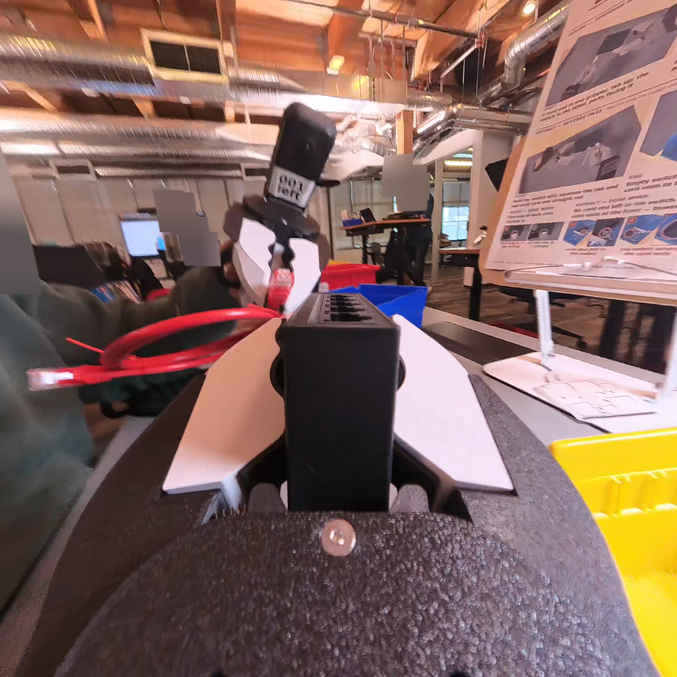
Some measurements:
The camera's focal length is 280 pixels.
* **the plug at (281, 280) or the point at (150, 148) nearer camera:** The plug at (281, 280)
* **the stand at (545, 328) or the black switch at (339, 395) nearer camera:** The black switch
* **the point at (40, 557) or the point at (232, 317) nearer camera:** The point at (232, 317)
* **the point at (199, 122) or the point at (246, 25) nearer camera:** The point at (246, 25)
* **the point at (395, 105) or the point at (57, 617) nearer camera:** The point at (57, 617)
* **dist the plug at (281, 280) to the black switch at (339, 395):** 12.1 cm
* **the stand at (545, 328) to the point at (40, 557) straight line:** 63.2 cm
